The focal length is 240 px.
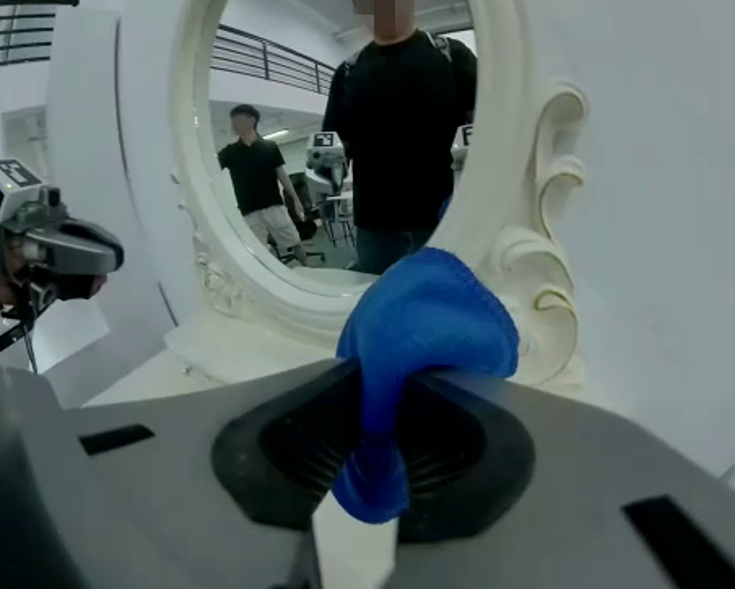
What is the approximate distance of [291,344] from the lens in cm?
44.0

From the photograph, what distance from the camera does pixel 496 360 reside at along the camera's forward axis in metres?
0.103

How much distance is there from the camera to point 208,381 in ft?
1.463

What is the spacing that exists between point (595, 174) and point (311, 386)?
24.4 centimetres

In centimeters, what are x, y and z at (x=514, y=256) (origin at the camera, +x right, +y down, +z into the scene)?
(13.6, -3.1, 20.4)

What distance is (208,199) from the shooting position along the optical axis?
37.4cm

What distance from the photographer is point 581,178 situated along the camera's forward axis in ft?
0.468

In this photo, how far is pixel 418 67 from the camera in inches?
19.08

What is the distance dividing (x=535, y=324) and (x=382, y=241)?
598 millimetres

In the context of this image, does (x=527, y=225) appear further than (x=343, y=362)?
Yes

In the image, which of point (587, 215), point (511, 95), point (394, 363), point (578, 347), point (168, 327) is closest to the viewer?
point (394, 363)

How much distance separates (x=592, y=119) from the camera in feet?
0.383

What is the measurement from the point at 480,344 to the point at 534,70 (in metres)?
0.201

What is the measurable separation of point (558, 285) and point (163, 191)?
84.8 cm

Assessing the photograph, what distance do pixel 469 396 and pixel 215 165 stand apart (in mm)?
509

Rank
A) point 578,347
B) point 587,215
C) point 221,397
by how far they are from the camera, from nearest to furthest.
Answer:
point 221,397
point 587,215
point 578,347

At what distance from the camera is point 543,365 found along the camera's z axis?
24.2 centimetres

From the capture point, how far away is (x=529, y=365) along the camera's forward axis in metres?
0.250

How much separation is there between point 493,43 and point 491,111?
6.1 cm

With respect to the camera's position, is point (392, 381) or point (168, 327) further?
point (168, 327)

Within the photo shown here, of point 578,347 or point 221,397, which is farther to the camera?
point 578,347

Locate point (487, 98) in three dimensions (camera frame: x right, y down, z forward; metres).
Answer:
(0.102, -0.160, 0.151)

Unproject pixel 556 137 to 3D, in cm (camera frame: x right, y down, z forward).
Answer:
(15.0, -11.5, 13.5)
